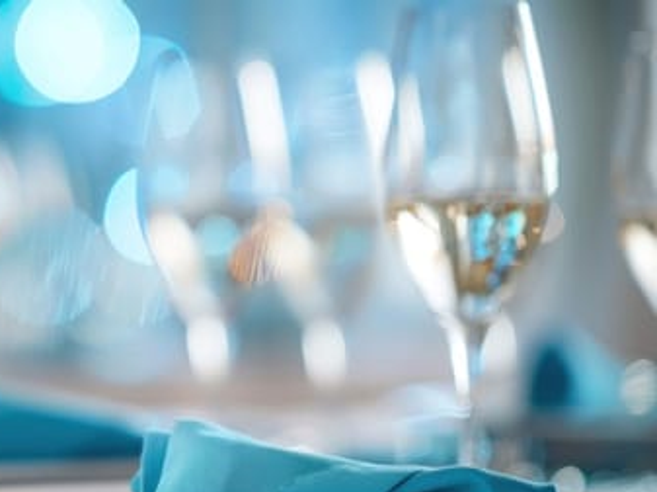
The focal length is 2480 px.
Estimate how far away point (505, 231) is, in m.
0.971
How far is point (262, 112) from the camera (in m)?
1.322
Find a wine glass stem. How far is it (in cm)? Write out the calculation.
Location: (468, 391)
Endpoints: (464, 323), (474, 465)
Size in pixels = sqrt((474 - 464)^2 + (465 - 323)^2) = 142 px
Actual size ≈ 5.7 cm
Depth = focal length * actual size / size in pixels = 2480 * 5.7 / 142 = 99.5 cm
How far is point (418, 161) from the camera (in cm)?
99.0
